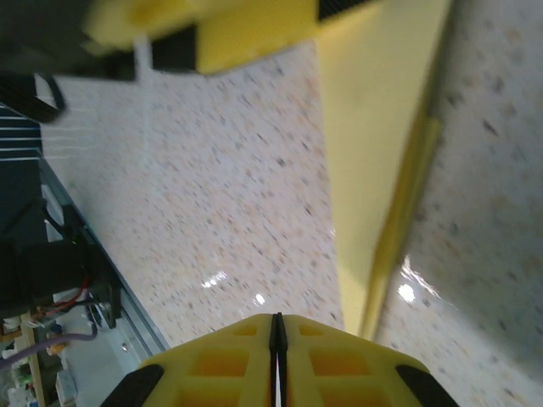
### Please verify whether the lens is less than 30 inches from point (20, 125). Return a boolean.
true

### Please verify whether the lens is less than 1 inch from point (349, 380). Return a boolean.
false

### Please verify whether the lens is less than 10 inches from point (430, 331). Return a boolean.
true

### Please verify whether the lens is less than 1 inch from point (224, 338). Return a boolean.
false

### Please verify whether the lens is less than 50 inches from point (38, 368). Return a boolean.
false

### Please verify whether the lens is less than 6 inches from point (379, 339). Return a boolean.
true

